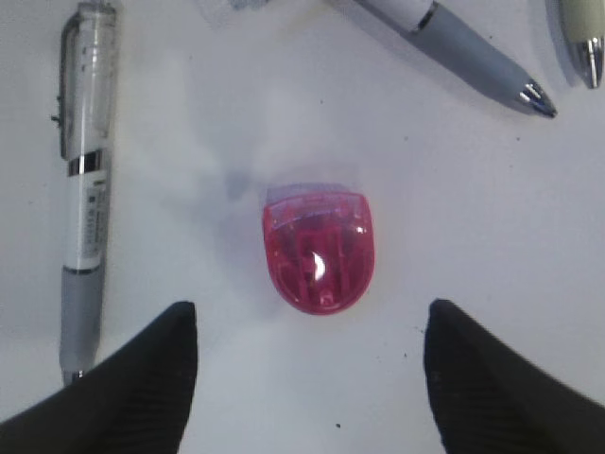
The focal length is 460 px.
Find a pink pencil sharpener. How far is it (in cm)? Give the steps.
Location: (319, 248)
Opposite edges: (315, 183), (322, 314)
Size in pixels = sqrt((322 - 315)^2 + (314 - 183)^2) = 131 px
Real size ≈ 4.5 cm
Depth = focal length * real size / size in pixels = 460 * 4.5 / 131 = 15.8 cm
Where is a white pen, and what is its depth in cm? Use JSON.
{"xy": [86, 189], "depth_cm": 15.1}
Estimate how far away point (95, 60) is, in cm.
14.2
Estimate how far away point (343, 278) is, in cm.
15.4
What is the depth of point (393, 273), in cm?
17.5
